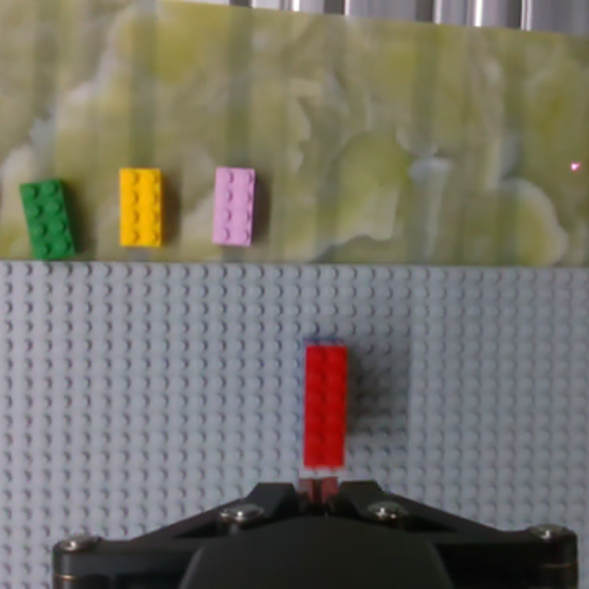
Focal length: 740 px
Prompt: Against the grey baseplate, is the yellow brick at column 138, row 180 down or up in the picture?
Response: up

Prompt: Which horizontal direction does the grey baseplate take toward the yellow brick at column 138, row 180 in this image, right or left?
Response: right

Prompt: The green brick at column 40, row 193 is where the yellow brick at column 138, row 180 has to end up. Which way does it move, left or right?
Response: left

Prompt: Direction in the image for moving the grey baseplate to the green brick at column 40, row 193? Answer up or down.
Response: up

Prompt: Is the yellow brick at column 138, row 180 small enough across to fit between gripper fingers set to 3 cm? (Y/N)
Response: Y

